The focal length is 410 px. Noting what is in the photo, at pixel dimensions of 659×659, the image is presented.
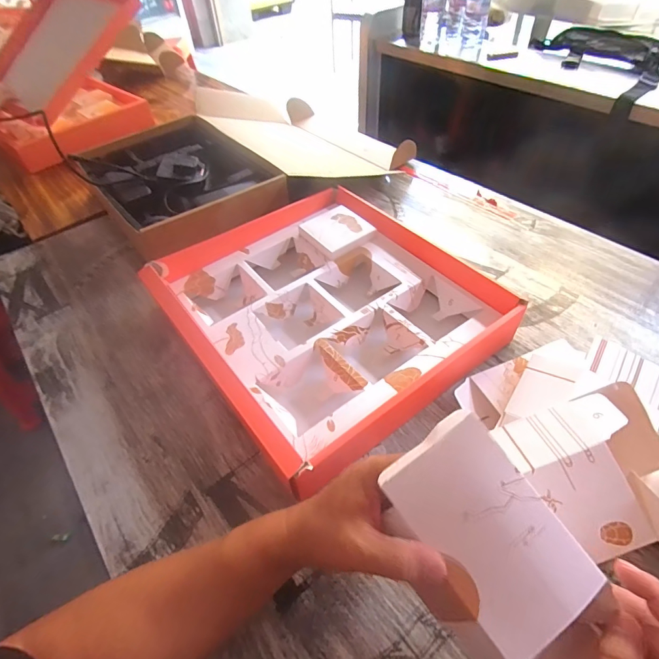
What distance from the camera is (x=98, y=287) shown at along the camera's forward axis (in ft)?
2.14

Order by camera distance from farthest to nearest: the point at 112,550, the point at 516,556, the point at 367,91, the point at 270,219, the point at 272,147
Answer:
the point at 367,91, the point at 272,147, the point at 270,219, the point at 112,550, the point at 516,556

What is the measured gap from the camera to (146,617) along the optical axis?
0.28 m

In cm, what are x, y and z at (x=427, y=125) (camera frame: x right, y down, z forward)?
(53.3, -111.5, 223.8)

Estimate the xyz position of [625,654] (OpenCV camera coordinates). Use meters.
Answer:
(0.178, 0.195, 0.247)

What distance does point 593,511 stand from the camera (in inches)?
13.69

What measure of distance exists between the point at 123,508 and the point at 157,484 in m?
0.04

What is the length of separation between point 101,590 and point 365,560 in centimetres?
20.2

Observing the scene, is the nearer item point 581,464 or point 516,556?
point 516,556

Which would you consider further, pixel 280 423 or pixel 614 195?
pixel 614 195

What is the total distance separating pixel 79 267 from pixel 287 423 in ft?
1.66

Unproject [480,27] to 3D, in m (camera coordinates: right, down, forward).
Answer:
(0.397, -0.795, 1.080)

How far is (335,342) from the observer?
0.50 m

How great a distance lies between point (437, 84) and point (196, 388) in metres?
2.23

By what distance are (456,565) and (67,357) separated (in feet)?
1.76

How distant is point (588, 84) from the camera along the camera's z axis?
926 mm

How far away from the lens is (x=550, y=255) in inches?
25.36

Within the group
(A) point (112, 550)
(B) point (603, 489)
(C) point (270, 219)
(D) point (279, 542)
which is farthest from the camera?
(C) point (270, 219)

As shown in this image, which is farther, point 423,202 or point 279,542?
point 423,202

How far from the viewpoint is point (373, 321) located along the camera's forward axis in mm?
526

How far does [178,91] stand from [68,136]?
0.56 metres

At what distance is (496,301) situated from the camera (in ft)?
1.66

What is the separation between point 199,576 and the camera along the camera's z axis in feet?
0.98
